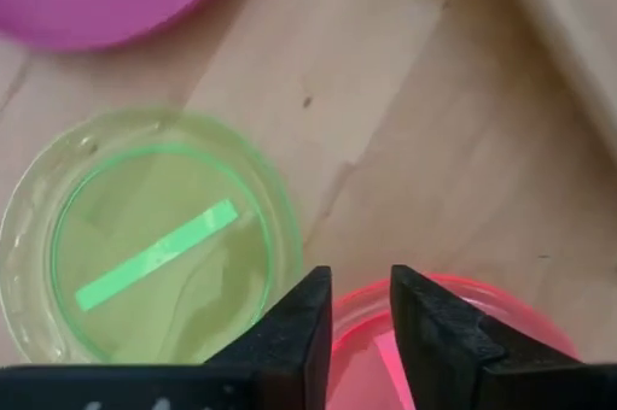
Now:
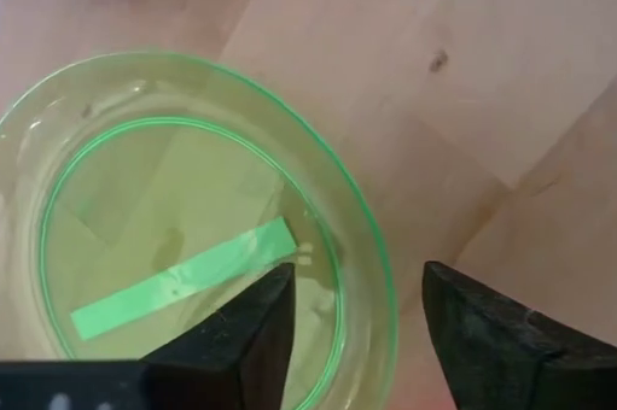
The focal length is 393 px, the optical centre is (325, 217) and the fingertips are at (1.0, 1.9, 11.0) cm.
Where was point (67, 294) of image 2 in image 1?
[72, 278]
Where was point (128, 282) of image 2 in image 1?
[122, 260]
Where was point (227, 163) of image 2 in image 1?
[192, 170]
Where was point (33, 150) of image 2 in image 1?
[54, 178]
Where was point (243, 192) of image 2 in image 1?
[203, 186]
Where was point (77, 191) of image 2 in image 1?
[85, 202]
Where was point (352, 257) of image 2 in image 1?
[272, 215]
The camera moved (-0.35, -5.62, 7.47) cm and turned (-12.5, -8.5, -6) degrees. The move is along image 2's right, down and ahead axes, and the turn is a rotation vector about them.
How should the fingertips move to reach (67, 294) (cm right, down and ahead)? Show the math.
In image 1: (72, 278)
Lens distortion: small
Corrected for the turn = (72, 278) rotated by (12.5, 8.5, 6) degrees = (148, 169)
Disparity in y = 169 - 294 = -125 px
Pixels from centre = 169 - 217 = -48 px
Depth = (focal length * move down - pixels from centre * move ahead) / disparity = (393 * (-5.62) - (-48) * 7.47) / (-125) = (-2208.66 - (-358.56)) / (-125) = -1850.1 / (-125) = 14.8 cm
Right of the camera: about -9.9 cm
Down from the camera: about 3.0 cm
From the fingertips = (right, down, depth) - fingertips = (-9.9, 3.0, 14.8) - (1.0, 1.9, 11.0) = (-10.9, 1.1, 3.8) cm
Between the fingers? no
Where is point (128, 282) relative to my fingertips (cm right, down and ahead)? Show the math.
In image 1: (122, 260)
Lens distortion: small
Corrected for the turn = (122, 260) rotated by (12.5, 8.5, 6) degrees = (192, 157)
Disparity in y = 157 - 282 = -125 px
Pixels from centre = 157 - 217 = -60 px
Depth = (focal length * move down - pixels from centre * move ahead) / disparity = (393 * (-5.62) - (-60) * 7.47) / (-125) = (-2208.66 - (-448.2)) / (-125) = -1760.46 / (-125) = 14.1 cm
Right of the camera = (x - centre x) * depth / focal length = (128 - 325) * 14.1 / 393 = -7.1 cm
Down from the camera = (y - centre y) * depth / focal length = (282 - 217) * 14.1 / 393 = 2.3 cm
From the fingertips = (right, down, depth) - fingertips = (-7.1, 2.3, 14.1) - (1.0, 1.9, 11.0) = (-8.1, 0.4, 3.1) cm
Between the fingers? no
